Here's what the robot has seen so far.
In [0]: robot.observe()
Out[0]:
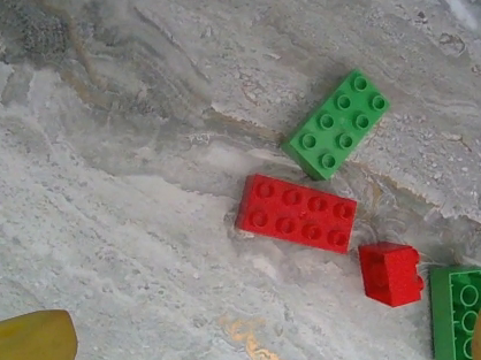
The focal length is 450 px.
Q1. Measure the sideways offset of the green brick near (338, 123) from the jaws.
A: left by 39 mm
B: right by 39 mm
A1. B: right by 39 mm

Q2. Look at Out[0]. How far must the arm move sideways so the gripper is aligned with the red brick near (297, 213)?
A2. right by 15 mm

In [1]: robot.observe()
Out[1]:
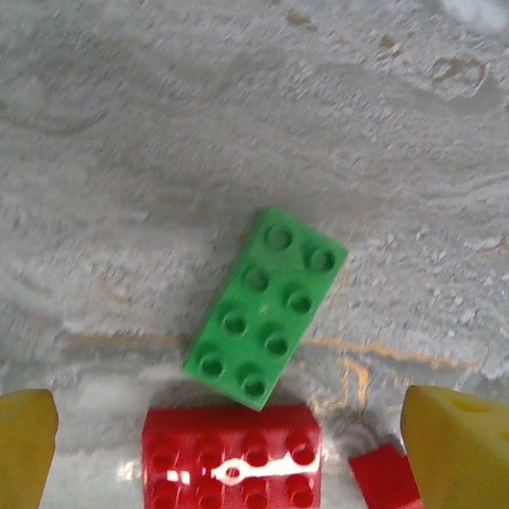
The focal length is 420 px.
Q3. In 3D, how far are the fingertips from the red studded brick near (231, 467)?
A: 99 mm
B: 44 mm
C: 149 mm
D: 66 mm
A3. D: 66 mm

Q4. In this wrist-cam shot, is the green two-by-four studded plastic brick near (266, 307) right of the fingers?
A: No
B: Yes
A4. B: Yes

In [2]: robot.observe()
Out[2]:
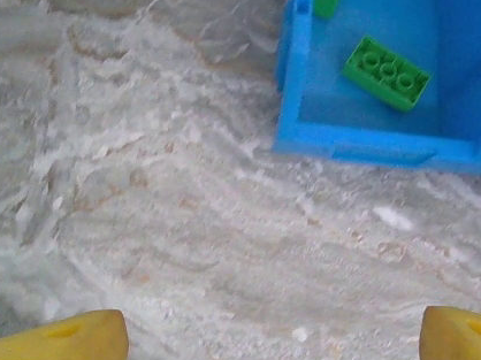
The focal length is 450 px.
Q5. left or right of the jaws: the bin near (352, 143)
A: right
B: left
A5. A: right

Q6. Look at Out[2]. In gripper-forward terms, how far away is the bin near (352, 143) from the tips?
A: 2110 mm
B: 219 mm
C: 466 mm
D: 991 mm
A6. B: 219 mm

